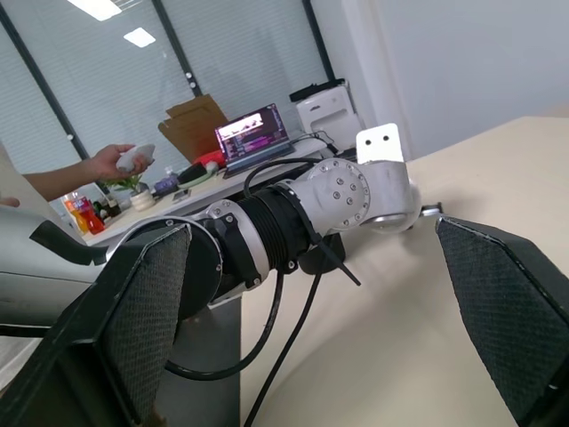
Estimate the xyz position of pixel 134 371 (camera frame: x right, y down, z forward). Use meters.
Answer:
(-0.028, 0.031, 0.068)

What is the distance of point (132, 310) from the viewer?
6.7 centimetres

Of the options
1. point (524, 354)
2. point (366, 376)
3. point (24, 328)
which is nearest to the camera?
point (524, 354)

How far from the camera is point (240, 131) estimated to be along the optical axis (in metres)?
1.580

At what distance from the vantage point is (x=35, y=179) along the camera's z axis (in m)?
0.834

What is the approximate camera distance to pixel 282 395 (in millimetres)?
277

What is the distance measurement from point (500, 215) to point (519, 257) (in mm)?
369

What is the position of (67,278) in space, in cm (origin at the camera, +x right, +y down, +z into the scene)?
(-12.1, 3.7, 19.8)

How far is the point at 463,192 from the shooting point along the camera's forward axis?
46.5 centimetres

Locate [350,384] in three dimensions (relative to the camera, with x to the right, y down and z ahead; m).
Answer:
(0.053, 0.128, 0.262)

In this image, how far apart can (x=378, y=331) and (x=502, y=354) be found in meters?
0.242

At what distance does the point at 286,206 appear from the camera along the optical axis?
266mm

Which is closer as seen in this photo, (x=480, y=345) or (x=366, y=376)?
(x=480, y=345)

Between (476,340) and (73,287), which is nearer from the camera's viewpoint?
(476,340)

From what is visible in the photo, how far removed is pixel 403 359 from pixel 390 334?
30 millimetres

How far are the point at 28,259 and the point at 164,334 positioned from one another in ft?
0.511

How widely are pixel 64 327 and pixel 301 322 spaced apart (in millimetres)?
297

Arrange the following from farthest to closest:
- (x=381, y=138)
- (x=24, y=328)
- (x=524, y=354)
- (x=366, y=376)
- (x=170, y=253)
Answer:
(x=381, y=138)
(x=366, y=376)
(x=24, y=328)
(x=170, y=253)
(x=524, y=354)

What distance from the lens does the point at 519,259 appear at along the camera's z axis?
0.224ft

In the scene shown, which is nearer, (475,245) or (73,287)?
(475,245)

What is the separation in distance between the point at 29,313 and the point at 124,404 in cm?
17.1

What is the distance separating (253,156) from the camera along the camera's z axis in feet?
5.141

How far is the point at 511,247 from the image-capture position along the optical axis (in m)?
0.071
